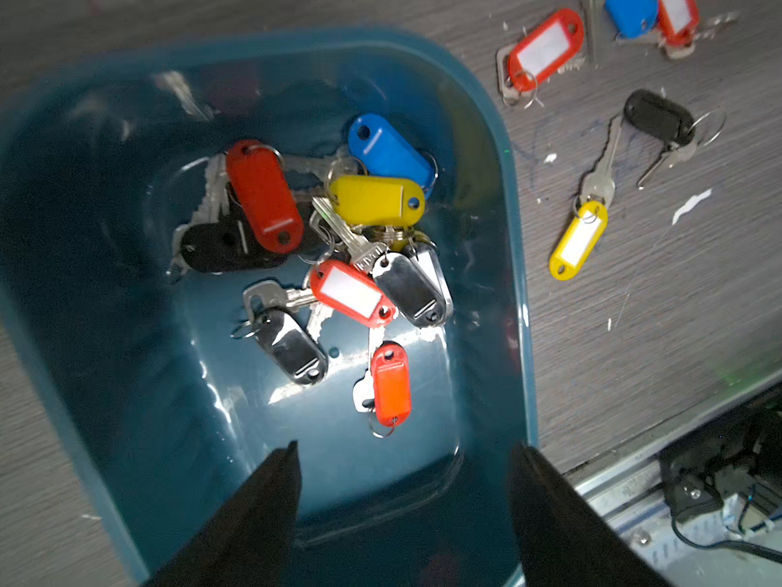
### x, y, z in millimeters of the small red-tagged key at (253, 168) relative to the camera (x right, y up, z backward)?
(-63, 48, -144)

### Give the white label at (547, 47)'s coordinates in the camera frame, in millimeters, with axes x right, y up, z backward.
(80, 117, -174)

